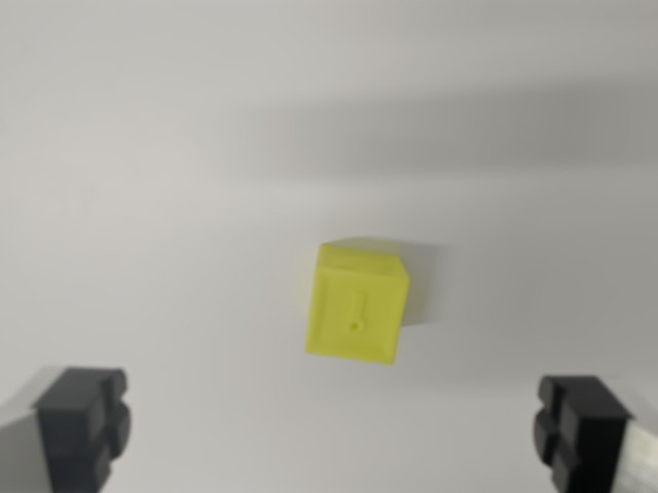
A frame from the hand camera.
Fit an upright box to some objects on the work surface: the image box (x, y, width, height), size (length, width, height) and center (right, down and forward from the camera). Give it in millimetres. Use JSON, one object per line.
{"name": "yellow cube", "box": [306, 244, 103, 121], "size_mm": [57, 52, 51], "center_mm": [16, 33, 323]}

